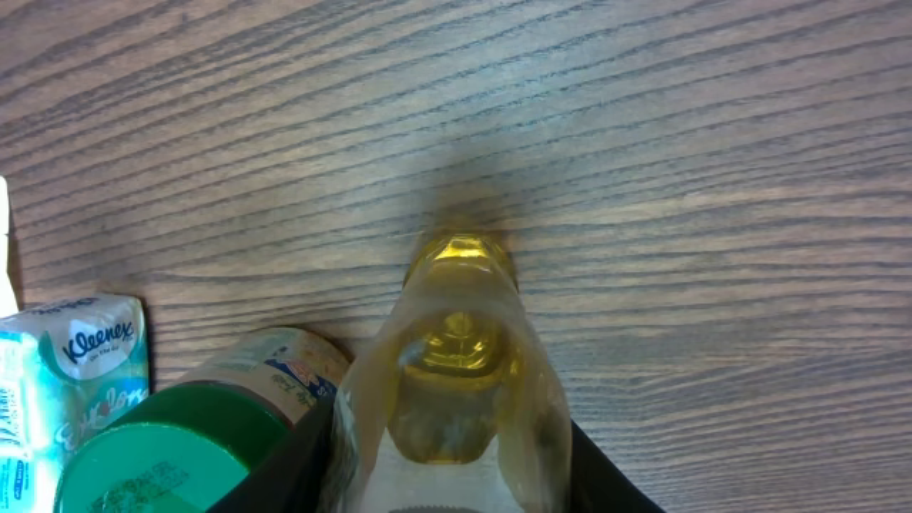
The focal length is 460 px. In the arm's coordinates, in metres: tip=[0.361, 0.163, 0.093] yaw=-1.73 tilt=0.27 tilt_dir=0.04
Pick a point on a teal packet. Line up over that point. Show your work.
Teal packet: at (74, 354)
Where the gripper would land: (465, 300)
Error right in the picture ≈ -0.143 m
Error up in the picture ≈ -0.015 m
Picture right, in the arm's axes = (cos(yaw), sin(yaw)) = (cos(-1.73), sin(-1.73)) = (-0.159, -0.987)
Picture up, in the arm's axes = (-sin(yaw), cos(yaw)) = (0.987, -0.159)
Move = error right × picture right + error up × picture up = -0.143 × (-0.159, -0.987) + (-0.015) × (0.987, -0.159) = (0.008, 0.144) m
Target = tip + move = (0.361, 0.163) + (0.008, 0.144) = (0.369, 0.307) m
Distance to move = √(0.008² + 0.144²) = 0.144 m
Lined up already (within 0.02 m)? 0.144 ≥ 0.02, so no
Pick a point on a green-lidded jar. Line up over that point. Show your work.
Green-lidded jar: at (163, 463)
Where the gripper would land: (465, 300)
Error right in the picture ≈ -0.078 m
Error up in the picture ≈ -0.026 m
Picture right, in the arm's axes = (cos(yaw), sin(yaw)) = (cos(-1.73), sin(-1.73)) = (-0.159, -0.987)
Picture up, in the arm's axes = (-sin(yaw), cos(yaw)) = (0.987, -0.159)
Move = error right × picture right + error up × picture up = -0.078 × (-0.159, -0.987) + (-0.026) × (0.987, -0.159) = (-0.013, 0.081) m
Target = tip + move = (0.361, 0.163) + (-0.013, 0.081) = (0.348, 0.244) m
Distance to move = √((-0.013)² + 0.081²) = 0.082 m
Lined up already (within 0.02 m)? 0.082 ≥ 0.02, so no
